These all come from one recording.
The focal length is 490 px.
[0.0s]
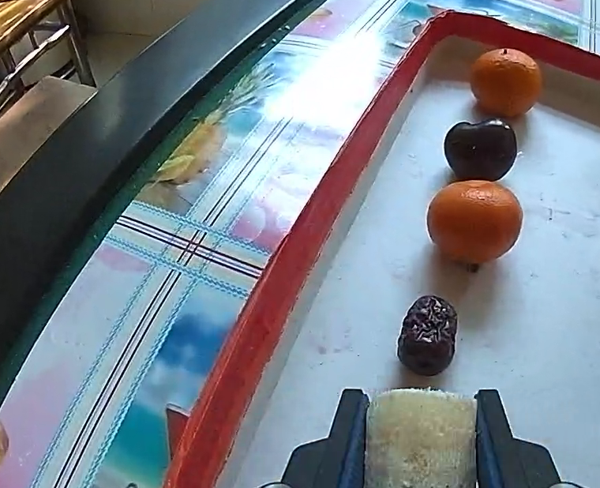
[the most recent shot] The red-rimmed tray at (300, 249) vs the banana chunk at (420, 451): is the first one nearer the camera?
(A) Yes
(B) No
(B)
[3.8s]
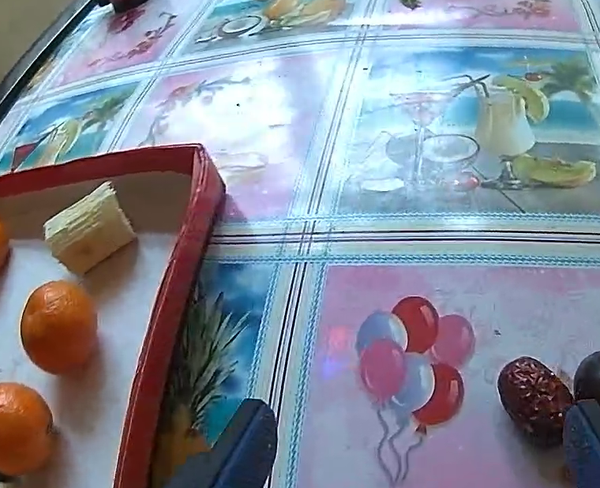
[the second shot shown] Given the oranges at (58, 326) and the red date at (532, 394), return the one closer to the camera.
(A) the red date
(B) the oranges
(A)
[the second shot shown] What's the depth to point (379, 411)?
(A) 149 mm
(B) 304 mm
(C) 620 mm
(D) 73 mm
(A)
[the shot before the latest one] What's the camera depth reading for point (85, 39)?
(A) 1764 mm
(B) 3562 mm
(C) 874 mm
(A)
